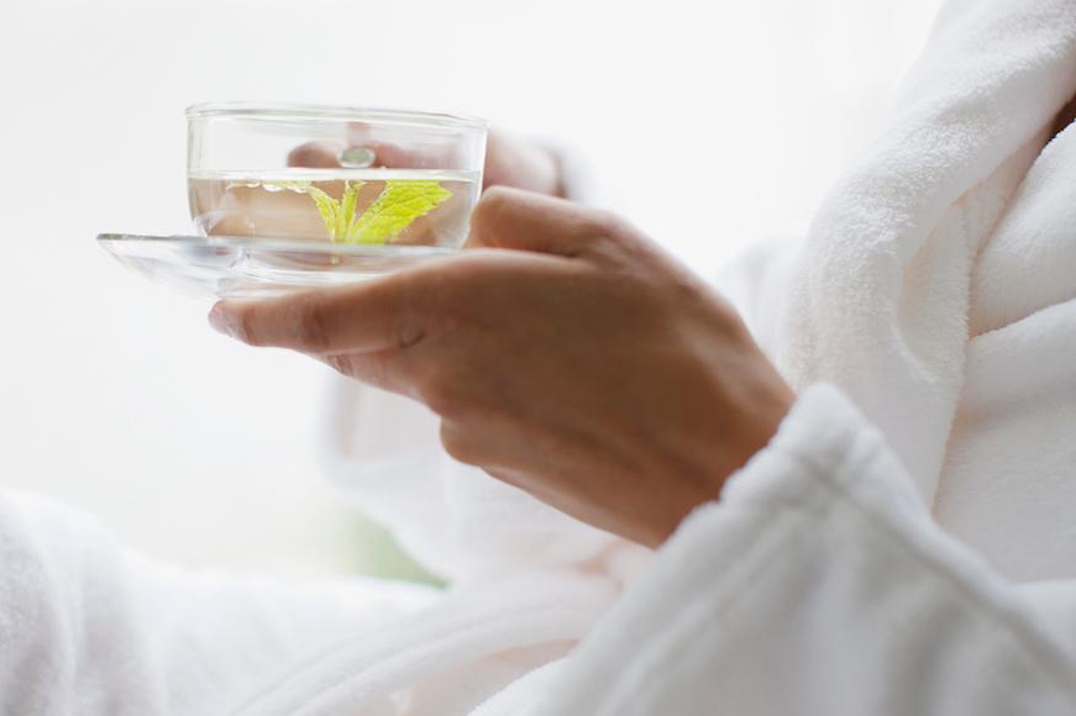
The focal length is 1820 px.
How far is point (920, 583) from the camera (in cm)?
46.4
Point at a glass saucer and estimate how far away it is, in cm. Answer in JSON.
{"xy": [258, 261], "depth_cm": 56.8}
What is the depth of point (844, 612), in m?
0.470
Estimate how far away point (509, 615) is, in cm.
66.0
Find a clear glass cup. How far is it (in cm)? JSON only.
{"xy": [334, 173], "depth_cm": 57.5}
